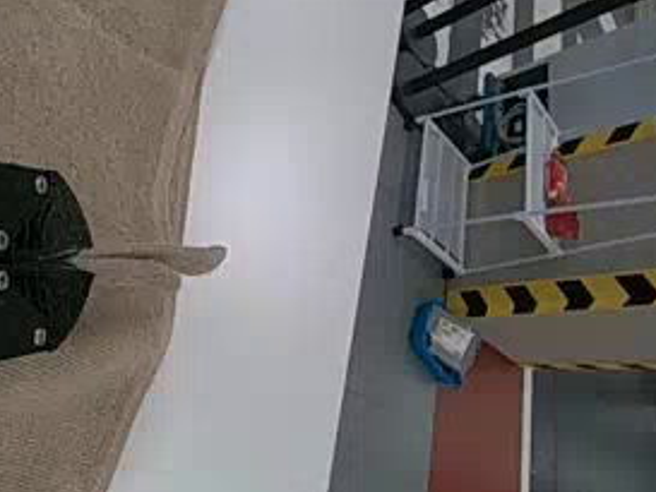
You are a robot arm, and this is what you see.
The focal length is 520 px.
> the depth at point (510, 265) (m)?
2.12
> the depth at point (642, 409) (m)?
4.45
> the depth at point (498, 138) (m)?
2.50
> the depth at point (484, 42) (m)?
3.04
